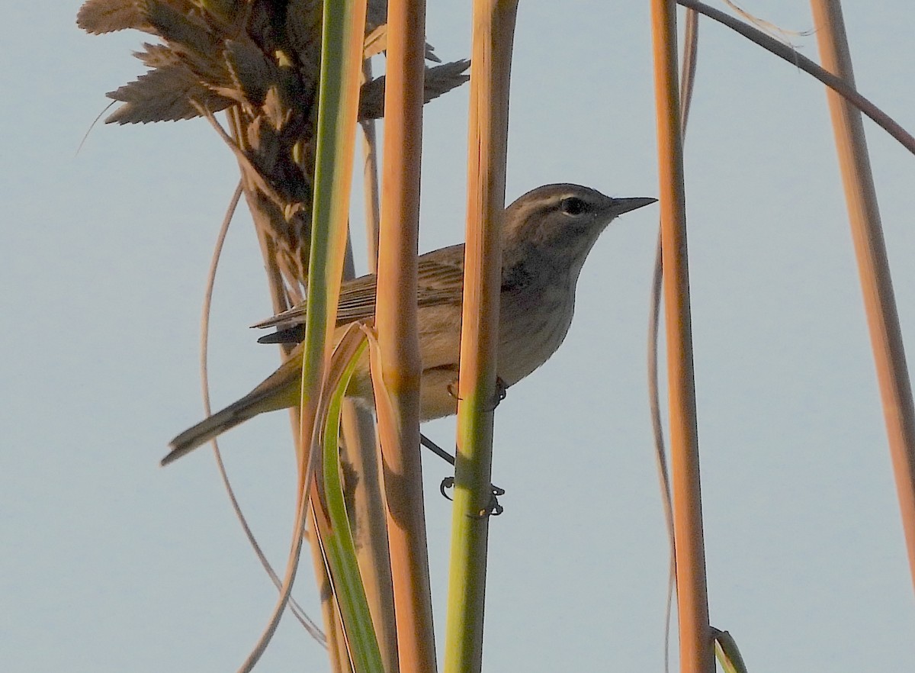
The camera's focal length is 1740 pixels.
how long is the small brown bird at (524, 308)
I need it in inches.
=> 5.1 inches
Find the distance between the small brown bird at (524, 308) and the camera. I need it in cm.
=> 40.4 centimeters
